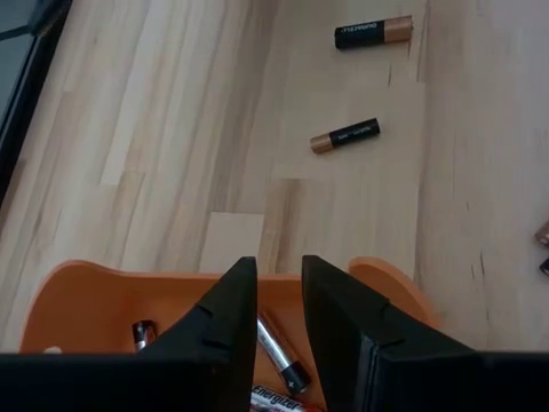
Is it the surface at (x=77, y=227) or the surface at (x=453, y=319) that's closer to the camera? The surface at (x=453, y=319)
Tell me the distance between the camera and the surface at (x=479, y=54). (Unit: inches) 9 in
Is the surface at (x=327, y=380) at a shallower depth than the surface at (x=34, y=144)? Yes
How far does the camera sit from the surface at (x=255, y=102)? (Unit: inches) 11 in
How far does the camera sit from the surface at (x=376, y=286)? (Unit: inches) 6 in
